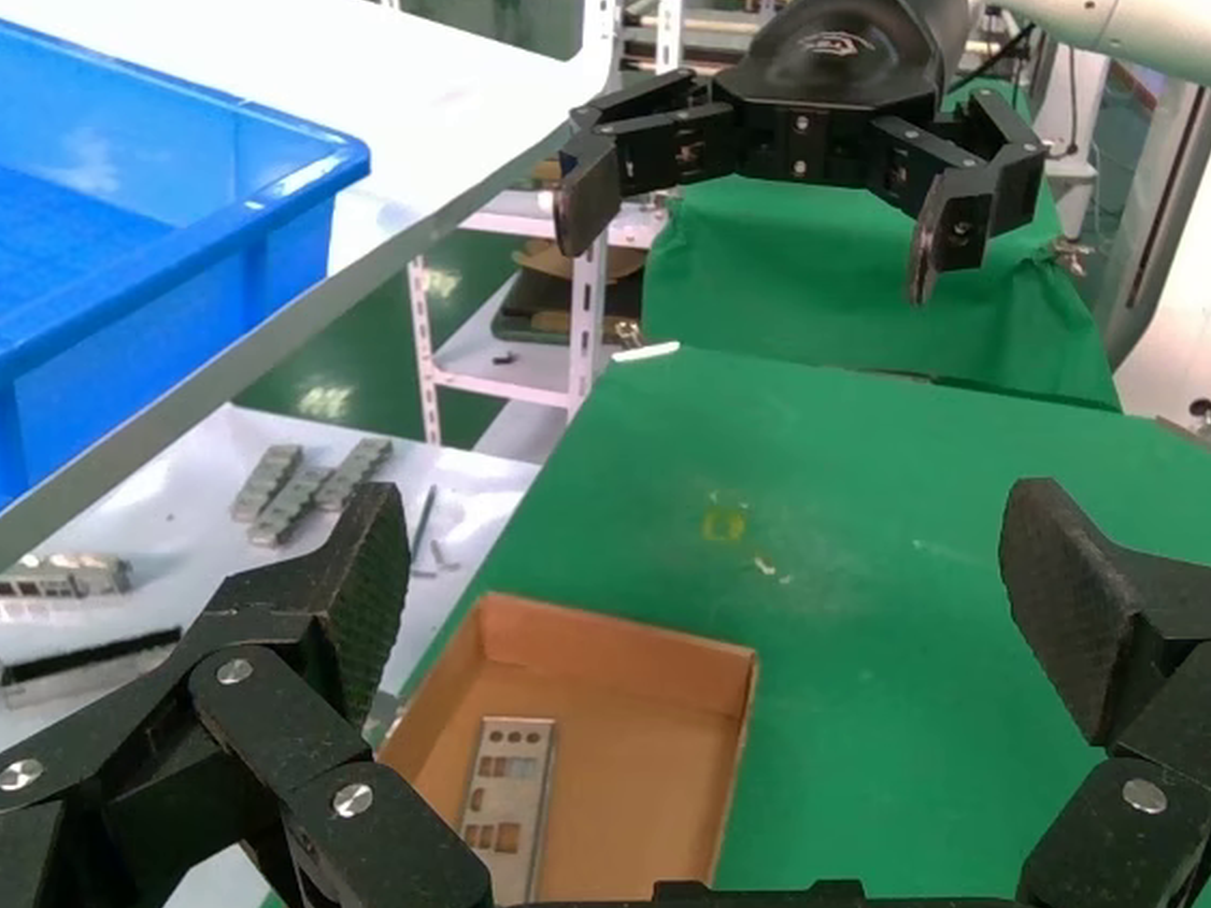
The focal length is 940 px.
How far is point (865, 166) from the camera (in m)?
0.325
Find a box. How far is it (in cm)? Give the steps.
Pixel: (723, 762)
Endpoints: (542, 844), (593, 613)
Size in the image = √((593 − 542)² + (844 − 613)²) = 237 px
Physical size ≈ 13.7 cm
Depth = focal length × physical size / size in the image = 940 × 13.7 / 237 = 54.3 cm
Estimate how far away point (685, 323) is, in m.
1.464
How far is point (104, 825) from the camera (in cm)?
9.4
